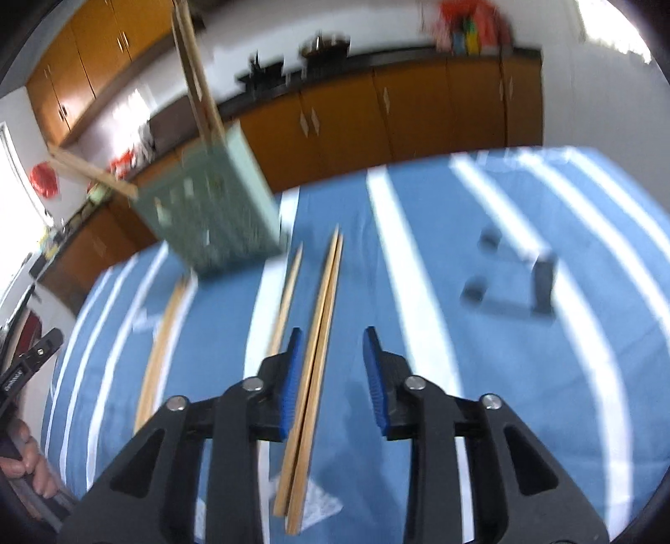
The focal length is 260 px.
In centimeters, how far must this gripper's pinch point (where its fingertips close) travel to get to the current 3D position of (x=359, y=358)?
6.1

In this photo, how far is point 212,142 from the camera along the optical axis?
6.96 inches

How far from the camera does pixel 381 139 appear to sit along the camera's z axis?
49.19 inches

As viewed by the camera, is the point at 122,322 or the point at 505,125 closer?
the point at 122,322

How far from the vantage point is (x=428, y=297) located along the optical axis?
0.200m

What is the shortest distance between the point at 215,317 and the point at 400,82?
1.355 metres

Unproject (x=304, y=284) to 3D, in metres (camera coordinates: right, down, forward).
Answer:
(-0.028, 0.011, 0.250)

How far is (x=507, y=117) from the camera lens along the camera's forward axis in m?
1.099

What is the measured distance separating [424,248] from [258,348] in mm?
181

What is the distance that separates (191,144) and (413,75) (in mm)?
1236

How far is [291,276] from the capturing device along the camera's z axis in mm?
260

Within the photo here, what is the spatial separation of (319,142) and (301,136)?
0.101 metres

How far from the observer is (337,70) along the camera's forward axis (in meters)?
1.013

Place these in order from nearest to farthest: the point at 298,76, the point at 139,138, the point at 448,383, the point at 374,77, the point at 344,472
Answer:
the point at 344,472, the point at 448,383, the point at 374,77, the point at 298,76, the point at 139,138

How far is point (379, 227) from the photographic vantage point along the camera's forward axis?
0.279 metres

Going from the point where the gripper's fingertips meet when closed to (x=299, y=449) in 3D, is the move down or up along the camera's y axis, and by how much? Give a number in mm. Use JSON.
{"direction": "down", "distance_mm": 83}

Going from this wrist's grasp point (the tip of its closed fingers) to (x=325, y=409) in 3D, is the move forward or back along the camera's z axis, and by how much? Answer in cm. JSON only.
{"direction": "forward", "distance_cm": 3.1}

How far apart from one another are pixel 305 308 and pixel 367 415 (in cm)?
11.1

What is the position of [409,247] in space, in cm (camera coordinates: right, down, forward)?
(7.5, -2.5, 24.5)

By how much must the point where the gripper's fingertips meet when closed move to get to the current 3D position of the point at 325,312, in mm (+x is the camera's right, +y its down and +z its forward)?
(-8, -3, 86)

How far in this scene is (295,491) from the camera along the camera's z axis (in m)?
0.121

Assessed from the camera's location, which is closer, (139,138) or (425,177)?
(425,177)

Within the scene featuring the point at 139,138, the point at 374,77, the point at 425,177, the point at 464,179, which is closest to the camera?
the point at 464,179

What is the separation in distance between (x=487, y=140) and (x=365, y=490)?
1.738 m

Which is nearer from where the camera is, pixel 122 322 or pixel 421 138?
pixel 122 322

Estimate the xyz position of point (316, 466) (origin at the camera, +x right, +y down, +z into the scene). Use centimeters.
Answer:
(-1.1, 12.6, 13.2)

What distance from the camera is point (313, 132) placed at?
1.196m
